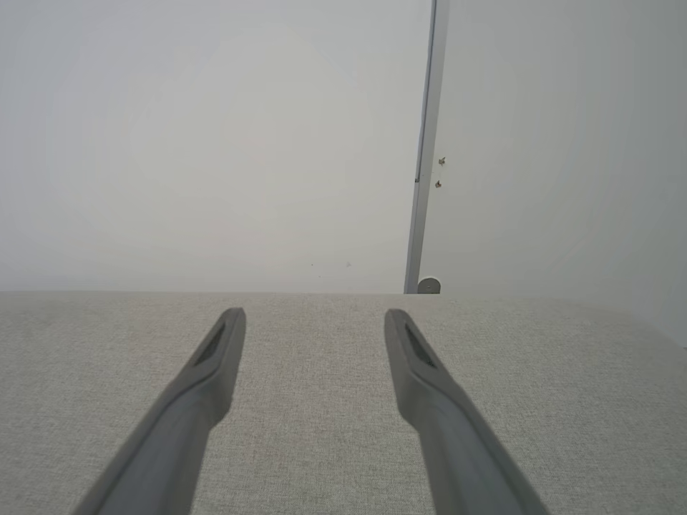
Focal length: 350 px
Of pixel <109, 340> and pixel <200, 66>, the one in front from the camera's view is pixel <109, 340>.
The camera sees pixel <94, 129> at a depth of 0.490 meters.
Between pixel <577, 410> and pixel <378, 47>, the one that lies farther from the camera is pixel <378, 47>.
From the viewpoint of this photo, pixel <51, 296> is 0.418 meters away.
Pixel <191, 195> and pixel <200, 66> sit about 0.187 meters from each other.
The image puts pixel <191, 195> at a depth of 0.542 meters.
Straight-line distance, pixel <109, 340> to pixel <378, 47>: 0.482 meters.
